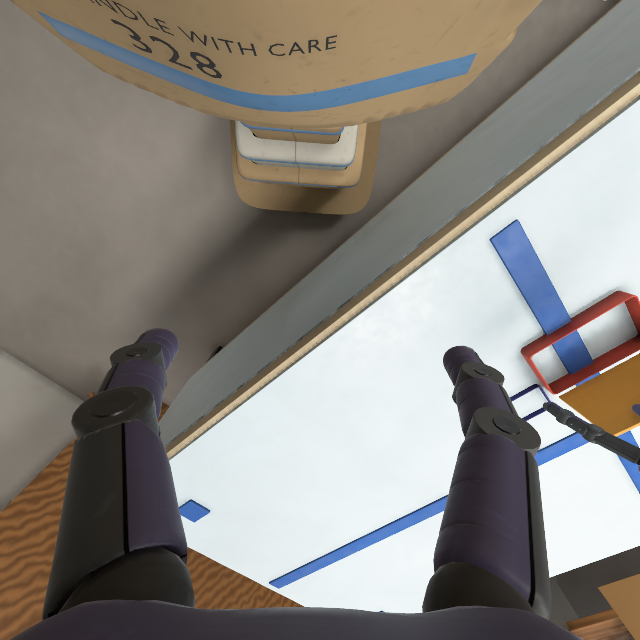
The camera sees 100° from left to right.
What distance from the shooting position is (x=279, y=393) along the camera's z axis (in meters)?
0.60

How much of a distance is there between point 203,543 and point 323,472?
0.49 m

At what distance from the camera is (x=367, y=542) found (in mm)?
829

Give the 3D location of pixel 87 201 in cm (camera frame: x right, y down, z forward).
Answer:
(-101.0, -51.5, 117.2)

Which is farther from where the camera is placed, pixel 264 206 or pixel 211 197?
pixel 211 197

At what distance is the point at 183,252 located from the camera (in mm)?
1265

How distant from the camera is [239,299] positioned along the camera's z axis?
4.476 feet

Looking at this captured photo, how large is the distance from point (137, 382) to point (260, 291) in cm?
129.1

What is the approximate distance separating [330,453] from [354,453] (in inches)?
2.37

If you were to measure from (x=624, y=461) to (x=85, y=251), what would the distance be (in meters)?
2.07

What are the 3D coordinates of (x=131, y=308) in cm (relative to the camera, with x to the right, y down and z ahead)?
(-96.4, -5.9, 137.9)

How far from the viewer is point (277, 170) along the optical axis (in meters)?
0.70

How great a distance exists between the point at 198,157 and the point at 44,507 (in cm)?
145.9

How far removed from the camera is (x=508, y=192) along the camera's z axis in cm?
44.4

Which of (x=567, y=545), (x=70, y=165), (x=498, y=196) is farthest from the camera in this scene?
(x=70, y=165)

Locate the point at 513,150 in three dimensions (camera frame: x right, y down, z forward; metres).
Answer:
(0.373, -0.327, 0.520)

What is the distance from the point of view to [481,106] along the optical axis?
3.428 feet

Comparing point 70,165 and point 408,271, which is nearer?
point 408,271

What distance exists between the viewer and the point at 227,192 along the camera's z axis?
1.16m

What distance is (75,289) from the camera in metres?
1.33

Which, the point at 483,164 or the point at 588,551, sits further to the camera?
the point at 588,551

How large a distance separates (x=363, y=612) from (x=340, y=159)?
667mm

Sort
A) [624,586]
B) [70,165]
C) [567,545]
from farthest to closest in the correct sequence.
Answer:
1. [624,586]
2. [70,165]
3. [567,545]
